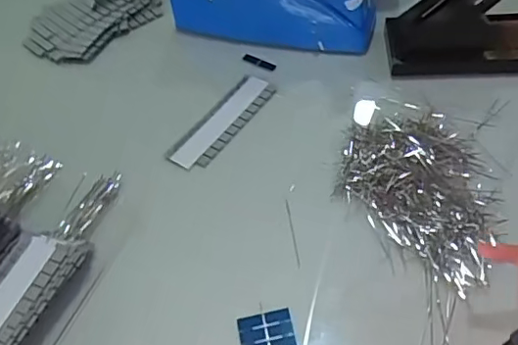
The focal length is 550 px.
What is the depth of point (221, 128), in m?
0.520
